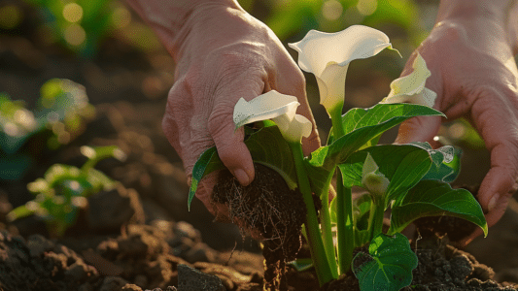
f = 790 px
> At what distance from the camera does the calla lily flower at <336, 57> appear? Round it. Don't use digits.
Fifty-three centimetres.
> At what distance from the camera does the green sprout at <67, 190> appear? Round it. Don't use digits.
Eighty-two centimetres.
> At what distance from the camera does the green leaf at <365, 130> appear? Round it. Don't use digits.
Forty-nine centimetres.
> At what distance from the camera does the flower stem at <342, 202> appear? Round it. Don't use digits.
Fifty-six centimetres.
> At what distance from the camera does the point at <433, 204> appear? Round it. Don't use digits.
Fifty-four centimetres.
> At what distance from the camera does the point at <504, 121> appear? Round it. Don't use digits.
Sixty centimetres.
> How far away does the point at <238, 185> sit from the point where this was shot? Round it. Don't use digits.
Fifty-three centimetres.
